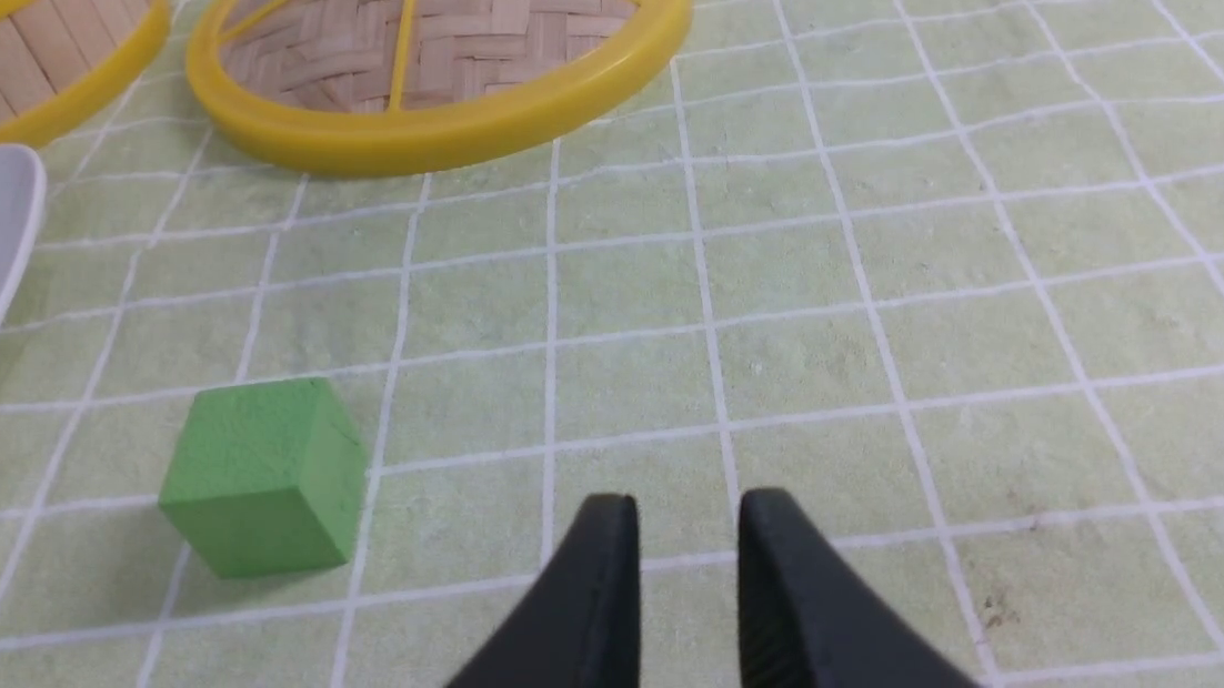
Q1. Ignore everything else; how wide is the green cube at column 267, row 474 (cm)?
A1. About 5.2 cm.

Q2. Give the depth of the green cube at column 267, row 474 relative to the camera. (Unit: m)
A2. About 0.238 m.

